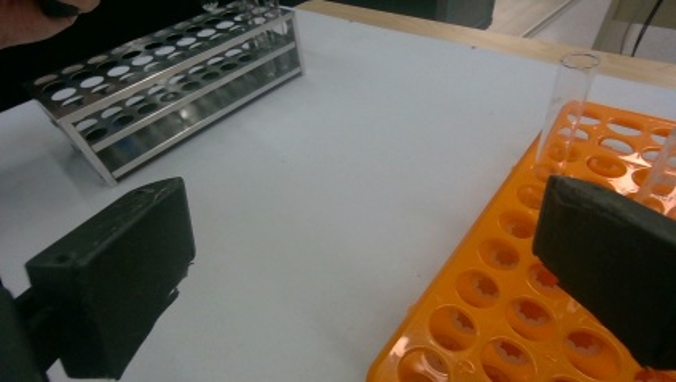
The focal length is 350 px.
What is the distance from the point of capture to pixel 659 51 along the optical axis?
147.9 centimetres

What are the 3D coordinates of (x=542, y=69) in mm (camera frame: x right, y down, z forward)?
(220, -131, 369)

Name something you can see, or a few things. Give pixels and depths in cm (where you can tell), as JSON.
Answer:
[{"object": "orange rack", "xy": [509, 303], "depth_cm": 14.5}, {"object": "metal rack", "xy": [158, 88]}]

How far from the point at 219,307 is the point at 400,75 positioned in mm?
308

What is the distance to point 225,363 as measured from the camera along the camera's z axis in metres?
0.189

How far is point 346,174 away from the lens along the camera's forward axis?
0.286 metres

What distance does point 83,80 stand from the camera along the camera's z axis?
0.299 m

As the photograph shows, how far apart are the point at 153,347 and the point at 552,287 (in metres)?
0.212

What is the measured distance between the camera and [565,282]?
0.076 m

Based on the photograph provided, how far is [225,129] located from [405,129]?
18.0 cm

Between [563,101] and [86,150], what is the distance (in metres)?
0.332

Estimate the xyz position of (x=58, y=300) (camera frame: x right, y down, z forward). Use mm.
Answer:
(-44, 17, 55)

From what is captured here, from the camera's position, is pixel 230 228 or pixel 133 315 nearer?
pixel 133 315

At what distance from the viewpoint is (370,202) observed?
260 millimetres

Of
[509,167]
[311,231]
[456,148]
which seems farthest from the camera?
[456,148]

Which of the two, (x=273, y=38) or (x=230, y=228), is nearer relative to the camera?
(x=230, y=228)

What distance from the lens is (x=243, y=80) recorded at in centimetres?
37.3

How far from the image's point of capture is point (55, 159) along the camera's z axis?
348mm
